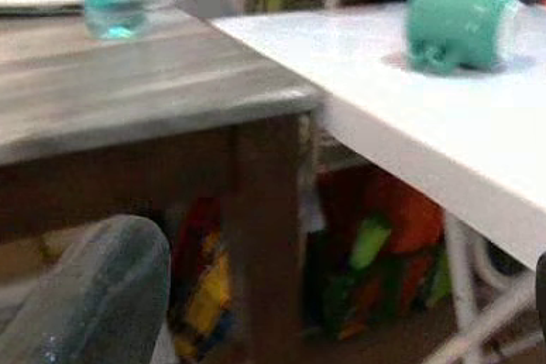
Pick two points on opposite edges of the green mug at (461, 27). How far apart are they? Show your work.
True span ≈ 10.0 cm
Edge pixels: (407, 19), (512, 35)
Apparent span = sqrt((512 - 407)^2 + (35 - 19)^2) = 106 px
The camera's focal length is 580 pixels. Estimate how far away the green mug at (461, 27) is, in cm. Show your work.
Distance = focal length * true span / apparent span = 580 * 10.0 / 106 = 54.7 cm
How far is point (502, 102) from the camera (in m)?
0.478
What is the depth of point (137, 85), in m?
0.496
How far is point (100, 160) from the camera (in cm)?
43.7
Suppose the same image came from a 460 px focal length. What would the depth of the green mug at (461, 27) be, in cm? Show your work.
Distance = focal length * true span / apparent span = 460 * 10.0 / 106 = 43.4 cm
